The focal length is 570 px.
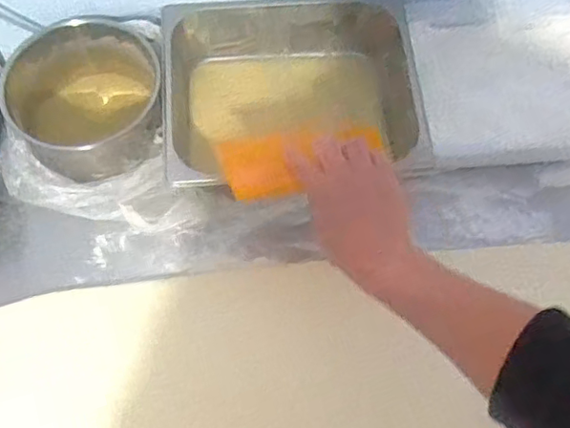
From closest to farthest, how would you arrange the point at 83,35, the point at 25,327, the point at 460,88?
1. the point at 25,327
2. the point at 83,35
3. the point at 460,88

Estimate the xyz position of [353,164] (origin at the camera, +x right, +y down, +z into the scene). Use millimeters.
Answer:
(68, -49, 567)

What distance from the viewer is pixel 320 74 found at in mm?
810

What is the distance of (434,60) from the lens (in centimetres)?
81.0

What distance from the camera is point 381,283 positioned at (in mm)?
520

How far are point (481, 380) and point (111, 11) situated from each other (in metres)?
0.636

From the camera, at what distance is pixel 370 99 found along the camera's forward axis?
0.787 m

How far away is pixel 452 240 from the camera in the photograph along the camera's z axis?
770 mm

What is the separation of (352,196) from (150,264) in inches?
11.99

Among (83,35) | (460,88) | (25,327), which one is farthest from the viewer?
(460,88)

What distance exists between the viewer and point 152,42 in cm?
72.1

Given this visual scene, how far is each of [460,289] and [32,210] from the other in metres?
0.570

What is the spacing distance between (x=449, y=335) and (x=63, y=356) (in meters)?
0.440

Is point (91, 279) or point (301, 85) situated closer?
point (91, 279)

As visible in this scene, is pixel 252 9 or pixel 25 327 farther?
pixel 252 9

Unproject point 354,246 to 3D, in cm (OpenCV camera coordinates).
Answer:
(6.5, 3.1, 54.1)

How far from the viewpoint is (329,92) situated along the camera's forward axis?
0.796 metres

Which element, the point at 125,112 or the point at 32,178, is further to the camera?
the point at 125,112

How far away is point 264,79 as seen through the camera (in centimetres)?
81.0

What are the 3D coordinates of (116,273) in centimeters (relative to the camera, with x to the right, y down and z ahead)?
(-21.5, 7.6, 71.8)

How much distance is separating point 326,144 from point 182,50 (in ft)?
1.010

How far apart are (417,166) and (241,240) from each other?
24.2 cm

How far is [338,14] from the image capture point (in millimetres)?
770
